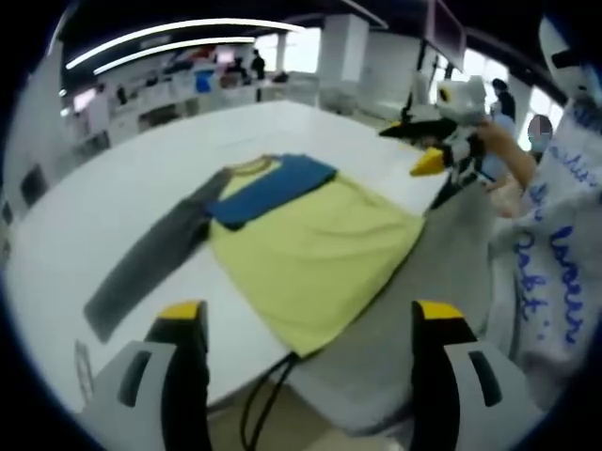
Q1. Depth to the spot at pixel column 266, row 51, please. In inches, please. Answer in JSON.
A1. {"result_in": 155.8}

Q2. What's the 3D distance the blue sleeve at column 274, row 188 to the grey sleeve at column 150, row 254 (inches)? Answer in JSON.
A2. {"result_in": 11.2}

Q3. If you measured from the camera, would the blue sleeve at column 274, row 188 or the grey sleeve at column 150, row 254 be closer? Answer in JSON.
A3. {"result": "grey sleeve"}

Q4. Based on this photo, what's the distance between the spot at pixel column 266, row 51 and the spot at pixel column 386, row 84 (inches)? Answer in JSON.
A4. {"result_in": 131.7}

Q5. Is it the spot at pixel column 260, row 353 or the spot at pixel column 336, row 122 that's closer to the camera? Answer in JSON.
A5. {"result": "spot at pixel column 260, row 353"}

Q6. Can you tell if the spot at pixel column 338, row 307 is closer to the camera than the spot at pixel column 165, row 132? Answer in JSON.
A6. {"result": true}

